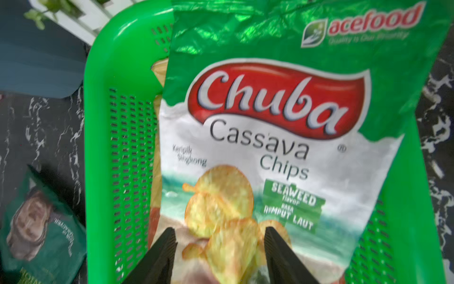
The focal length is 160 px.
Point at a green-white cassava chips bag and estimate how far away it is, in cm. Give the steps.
Pixel: (294, 83)
Edge pixels: (161, 142), (400, 142)
Span in the image = 400 − 161 = 239 px
Actual span ≈ 18.0 cm
Depth = focal length × actual span ÷ span in the image = 160 × 18.0 ÷ 239 = 12.1 cm
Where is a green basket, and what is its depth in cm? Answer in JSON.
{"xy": [398, 255], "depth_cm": 10.9}
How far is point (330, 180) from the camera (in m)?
0.124
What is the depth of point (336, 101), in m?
0.118
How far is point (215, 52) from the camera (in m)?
0.136
